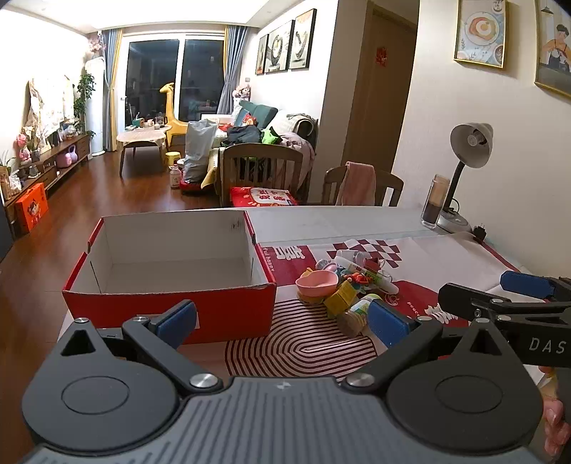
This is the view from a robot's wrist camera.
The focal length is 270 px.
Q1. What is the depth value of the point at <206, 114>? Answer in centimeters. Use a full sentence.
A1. The point at <206, 114> appears at a camera distance of 449 cm.

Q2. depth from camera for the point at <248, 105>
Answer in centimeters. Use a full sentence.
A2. The camera is separated from the point at <248, 105> by 375 cm.

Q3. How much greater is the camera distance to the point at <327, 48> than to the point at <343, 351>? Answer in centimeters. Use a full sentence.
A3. Compared with the point at <343, 351>, the point at <327, 48> is farther from the lens by 151 cm.

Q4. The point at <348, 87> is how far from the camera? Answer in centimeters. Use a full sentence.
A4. From where the picture was taken, the point at <348, 87> is about 207 cm away.

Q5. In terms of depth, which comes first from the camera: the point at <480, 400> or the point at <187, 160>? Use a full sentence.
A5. The nearer to the camera, of the point at <480, 400> and the point at <187, 160>, is the point at <480, 400>.

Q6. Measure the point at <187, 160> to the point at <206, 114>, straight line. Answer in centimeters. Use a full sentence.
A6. The point at <206, 114> lies at a distance from the point at <187, 160> of about 256 cm.

